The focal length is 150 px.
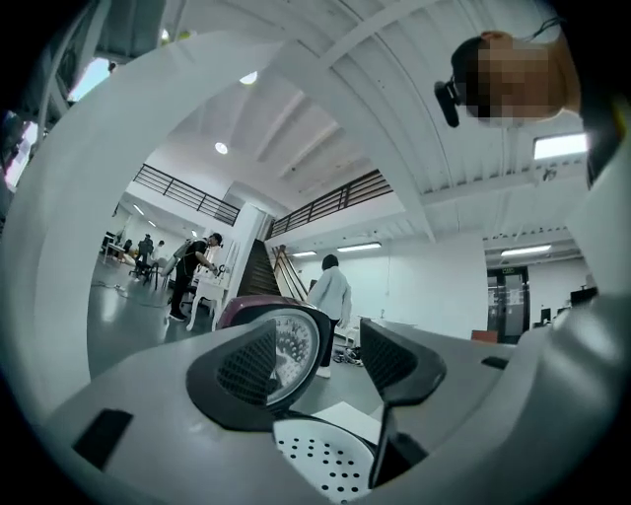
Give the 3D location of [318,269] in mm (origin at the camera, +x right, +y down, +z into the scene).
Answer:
(-14, 661, 4937)

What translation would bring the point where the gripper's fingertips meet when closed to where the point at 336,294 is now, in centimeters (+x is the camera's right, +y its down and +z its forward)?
(21.5, 51.8, 174.6)

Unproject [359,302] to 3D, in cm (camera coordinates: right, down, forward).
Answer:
(97.3, 127.4, 343.7)

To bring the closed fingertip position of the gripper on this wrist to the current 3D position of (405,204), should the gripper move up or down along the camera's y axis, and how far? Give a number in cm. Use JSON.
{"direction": "up", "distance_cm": 68.4}

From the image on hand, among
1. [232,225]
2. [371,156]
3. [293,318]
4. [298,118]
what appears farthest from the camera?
[232,225]

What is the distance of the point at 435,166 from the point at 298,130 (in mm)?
5216

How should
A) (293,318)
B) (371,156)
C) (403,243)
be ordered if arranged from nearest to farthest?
(293,318), (371,156), (403,243)

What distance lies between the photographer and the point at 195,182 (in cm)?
461.1

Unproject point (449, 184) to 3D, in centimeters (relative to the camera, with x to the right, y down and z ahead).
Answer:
(175.5, -88.4, 153.2)

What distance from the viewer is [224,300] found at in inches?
78.85

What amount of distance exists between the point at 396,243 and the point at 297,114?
5254mm

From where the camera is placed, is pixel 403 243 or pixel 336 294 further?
pixel 403 243

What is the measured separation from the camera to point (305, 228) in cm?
402.4

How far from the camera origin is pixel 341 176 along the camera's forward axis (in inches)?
239.31

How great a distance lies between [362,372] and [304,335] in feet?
7.210

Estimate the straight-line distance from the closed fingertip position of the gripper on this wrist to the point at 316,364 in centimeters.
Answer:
31.8

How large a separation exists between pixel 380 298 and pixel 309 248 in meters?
2.949

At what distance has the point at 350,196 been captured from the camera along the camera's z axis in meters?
3.457

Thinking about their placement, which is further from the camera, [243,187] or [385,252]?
[243,187]

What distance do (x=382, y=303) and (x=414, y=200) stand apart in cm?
224.0

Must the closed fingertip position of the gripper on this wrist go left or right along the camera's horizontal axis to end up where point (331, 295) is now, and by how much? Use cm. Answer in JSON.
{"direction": "right", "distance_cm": 15.0}

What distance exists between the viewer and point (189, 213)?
436.4 centimetres

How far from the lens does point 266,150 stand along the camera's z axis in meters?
5.654

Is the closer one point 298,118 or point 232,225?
point 298,118

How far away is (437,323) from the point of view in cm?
207.9

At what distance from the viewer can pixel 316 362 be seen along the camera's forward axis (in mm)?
322

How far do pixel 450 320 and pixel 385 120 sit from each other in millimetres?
3077
